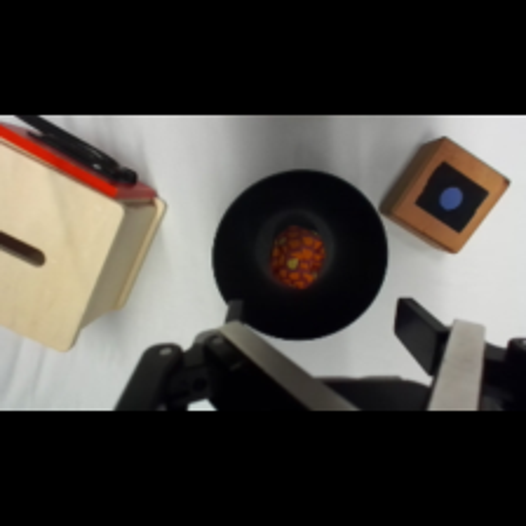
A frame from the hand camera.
Which one would be bigger if you held them side by side, the black bowl at (351, 231) or the wooden box at (447, 193)?
The black bowl.
In the picture, would the black bowl at (351, 231) be moved right or left to get to the wooden box at (447, 193)?
Right.
